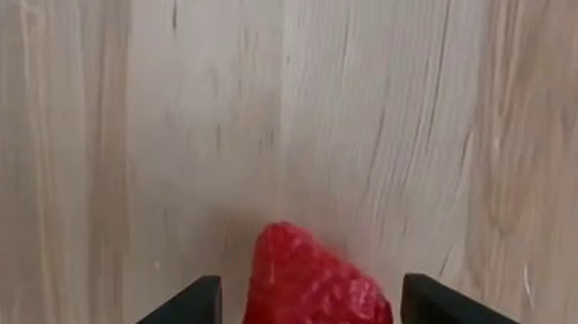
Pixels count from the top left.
Camera distance of the red strawberry? [cm]
Answer: 9.3
